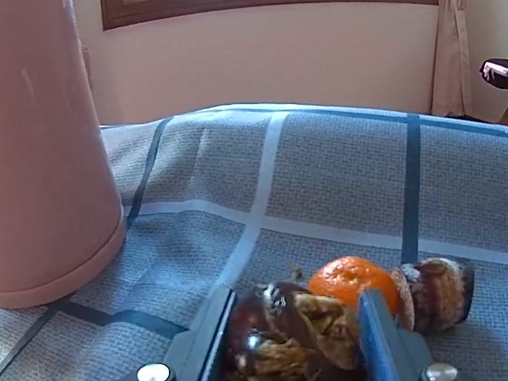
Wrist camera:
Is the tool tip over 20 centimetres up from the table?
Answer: No
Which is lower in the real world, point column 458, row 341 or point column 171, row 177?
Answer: Point column 458, row 341
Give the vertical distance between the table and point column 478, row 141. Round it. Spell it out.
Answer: Six centimetres
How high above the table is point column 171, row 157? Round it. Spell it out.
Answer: Three centimetres
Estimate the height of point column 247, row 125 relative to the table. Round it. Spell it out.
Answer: Five centimetres
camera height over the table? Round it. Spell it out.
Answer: Sixteen centimetres
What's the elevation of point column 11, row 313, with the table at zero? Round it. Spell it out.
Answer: Zero centimetres
